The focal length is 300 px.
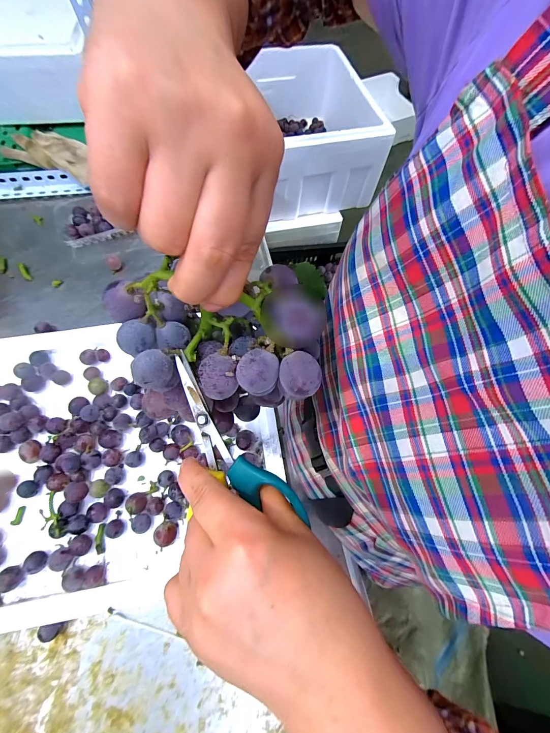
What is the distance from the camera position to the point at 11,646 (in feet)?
1.136

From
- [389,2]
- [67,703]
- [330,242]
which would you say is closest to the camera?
[389,2]

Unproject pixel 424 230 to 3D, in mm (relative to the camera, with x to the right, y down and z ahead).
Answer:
(87, -79, 174)

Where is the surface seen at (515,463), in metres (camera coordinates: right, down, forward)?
(0.116, 0.047, 0.144)

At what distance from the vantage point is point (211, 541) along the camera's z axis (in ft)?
0.479

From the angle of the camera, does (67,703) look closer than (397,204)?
No

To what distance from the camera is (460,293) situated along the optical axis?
6.64 inches

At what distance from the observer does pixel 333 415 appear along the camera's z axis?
10.47 inches

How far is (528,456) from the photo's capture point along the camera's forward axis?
0.142m

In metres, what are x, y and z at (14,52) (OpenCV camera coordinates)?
(-0.467, -0.565, 0.536)

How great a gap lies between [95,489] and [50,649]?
0.176 m

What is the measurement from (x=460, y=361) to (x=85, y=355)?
488mm

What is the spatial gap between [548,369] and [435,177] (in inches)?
4.74

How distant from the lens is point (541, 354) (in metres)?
0.137

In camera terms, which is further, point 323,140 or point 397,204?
point 323,140

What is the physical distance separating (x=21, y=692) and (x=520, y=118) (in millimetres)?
644

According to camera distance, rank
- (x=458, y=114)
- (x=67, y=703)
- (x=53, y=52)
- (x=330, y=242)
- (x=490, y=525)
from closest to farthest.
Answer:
(x=490, y=525) < (x=458, y=114) < (x=67, y=703) < (x=53, y=52) < (x=330, y=242)

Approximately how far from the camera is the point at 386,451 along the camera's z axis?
7.49 inches

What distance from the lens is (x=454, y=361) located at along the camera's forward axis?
0.550 ft

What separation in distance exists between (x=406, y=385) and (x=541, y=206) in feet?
0.347

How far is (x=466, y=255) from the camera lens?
0.535 feet

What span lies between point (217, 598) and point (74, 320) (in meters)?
0.548

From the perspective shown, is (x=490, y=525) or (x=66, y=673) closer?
(x=490, y=525)
